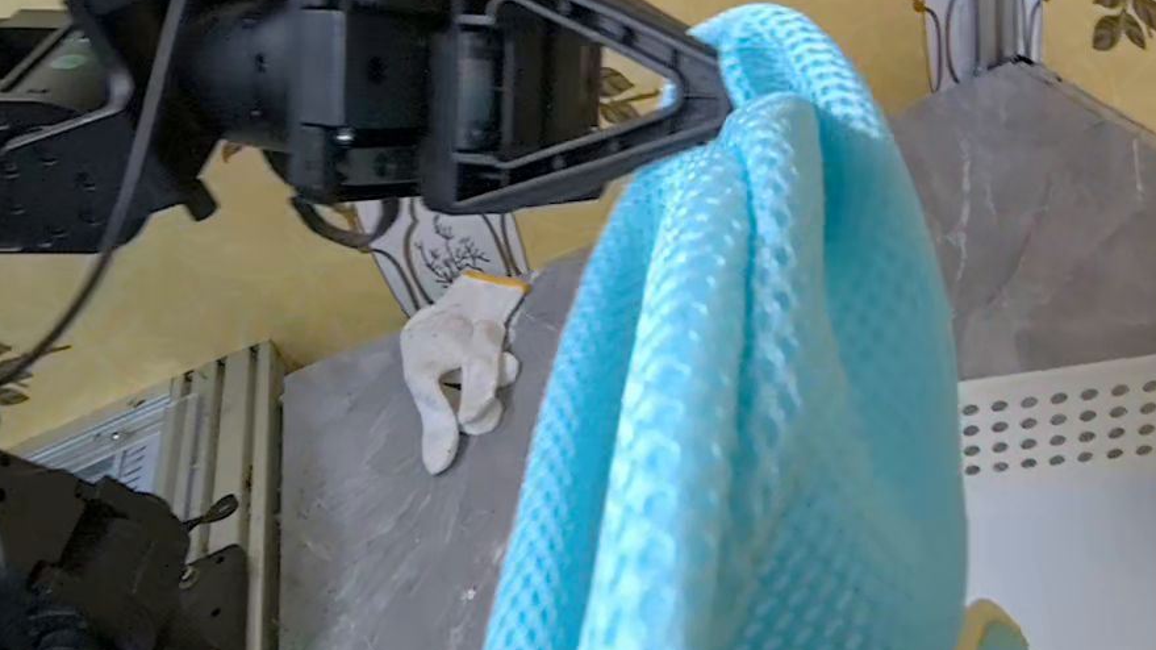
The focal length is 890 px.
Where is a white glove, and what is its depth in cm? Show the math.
Pixel: (460, 332)
Edge pixels: (404, 368), (513, 379)
Size in the image = √((513 − 404)² + (379 − 368)²) = 110 px
Real size ≈ 9.0 cm
Depth = focal length × real size ÷ size in the image = 890 × 9.0 ÷ 110 = 72.8 cm
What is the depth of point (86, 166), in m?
0.28
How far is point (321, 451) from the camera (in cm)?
67.6
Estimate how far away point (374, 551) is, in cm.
59.0
